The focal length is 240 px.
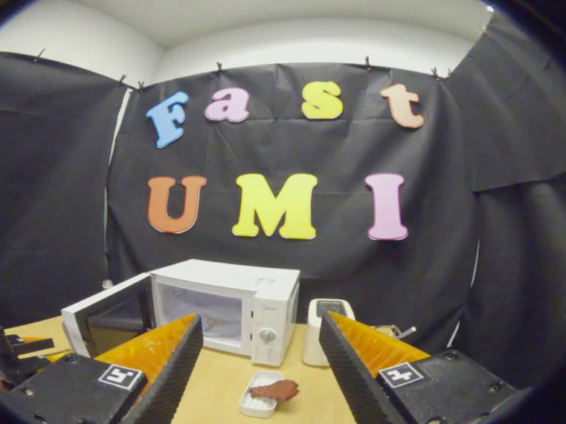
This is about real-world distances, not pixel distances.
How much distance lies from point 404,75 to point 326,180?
0.847m

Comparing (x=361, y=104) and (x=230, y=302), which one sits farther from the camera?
(x=361, y=104)

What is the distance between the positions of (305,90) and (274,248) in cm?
86.2

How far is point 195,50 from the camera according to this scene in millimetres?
1261

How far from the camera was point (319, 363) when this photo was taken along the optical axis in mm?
510

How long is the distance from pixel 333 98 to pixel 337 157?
35.1 cm

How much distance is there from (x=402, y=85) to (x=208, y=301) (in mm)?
1409

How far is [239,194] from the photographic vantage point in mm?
1020

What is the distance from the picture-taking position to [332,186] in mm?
959

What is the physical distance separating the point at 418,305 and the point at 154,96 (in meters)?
1.798

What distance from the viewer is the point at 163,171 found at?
1.051 metres

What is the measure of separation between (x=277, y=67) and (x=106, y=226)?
134.9 cm

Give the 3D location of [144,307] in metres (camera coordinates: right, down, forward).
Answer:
(-0.384, 0.308, 0.534)

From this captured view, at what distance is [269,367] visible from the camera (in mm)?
511

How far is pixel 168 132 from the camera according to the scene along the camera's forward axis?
3.457ft

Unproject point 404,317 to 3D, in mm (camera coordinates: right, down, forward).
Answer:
(538, 496, 830)

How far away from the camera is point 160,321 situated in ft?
1.939

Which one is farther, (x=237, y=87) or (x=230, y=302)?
(x=237, y=87)

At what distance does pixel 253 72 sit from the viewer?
3.557ft

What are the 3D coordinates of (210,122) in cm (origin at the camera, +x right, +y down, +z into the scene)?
(-34.6, -51.7, 107.0)

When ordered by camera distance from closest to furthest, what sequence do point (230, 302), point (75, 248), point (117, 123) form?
point (230, 302) → point (75, 248) → point (117, 123)

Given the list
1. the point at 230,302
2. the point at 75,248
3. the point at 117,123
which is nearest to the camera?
the point at 230,302

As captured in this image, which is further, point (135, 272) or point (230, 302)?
point (135, 272)
